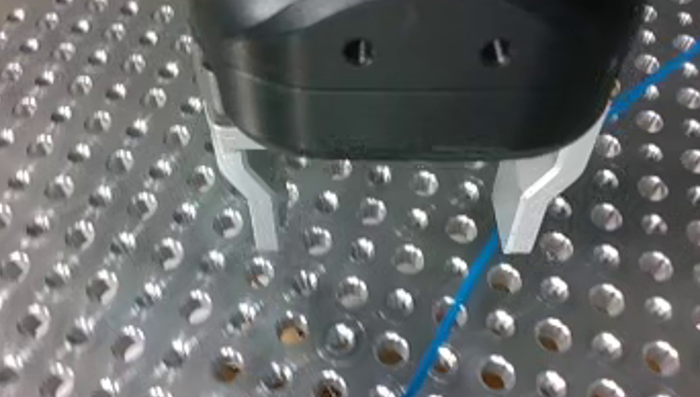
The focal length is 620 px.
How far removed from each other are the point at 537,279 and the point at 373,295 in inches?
1.88

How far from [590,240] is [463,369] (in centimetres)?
5.8

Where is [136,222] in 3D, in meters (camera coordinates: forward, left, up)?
(0.193, 0.066, -0.007)

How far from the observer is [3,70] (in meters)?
0.229

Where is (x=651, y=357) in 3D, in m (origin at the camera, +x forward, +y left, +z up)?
(0.168, -0.081, -0.043)

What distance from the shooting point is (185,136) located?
21.3 cm

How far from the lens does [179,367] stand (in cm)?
16.7

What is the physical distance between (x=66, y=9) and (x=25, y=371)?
0.149 metres

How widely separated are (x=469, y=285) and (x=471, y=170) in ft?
0.135

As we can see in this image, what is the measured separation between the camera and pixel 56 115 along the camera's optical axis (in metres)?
0.217

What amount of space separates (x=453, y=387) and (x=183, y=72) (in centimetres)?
14.6

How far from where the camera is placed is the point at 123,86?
0.225 meters

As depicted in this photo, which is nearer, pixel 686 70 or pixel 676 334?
pixel 676 334

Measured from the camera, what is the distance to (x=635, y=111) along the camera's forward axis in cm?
21.6

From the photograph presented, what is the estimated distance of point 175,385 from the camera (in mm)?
165

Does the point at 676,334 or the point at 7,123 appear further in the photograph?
the point at 7,123

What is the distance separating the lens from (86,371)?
0.167 metres

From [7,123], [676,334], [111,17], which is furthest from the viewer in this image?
[111,17]

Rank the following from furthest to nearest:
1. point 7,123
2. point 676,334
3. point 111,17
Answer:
point 111,17
point 7,123
point 676,334

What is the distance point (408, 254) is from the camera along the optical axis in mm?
186

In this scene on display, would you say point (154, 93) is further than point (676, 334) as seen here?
Yes

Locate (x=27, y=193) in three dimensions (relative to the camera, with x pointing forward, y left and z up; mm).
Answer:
(200, 103, 2)
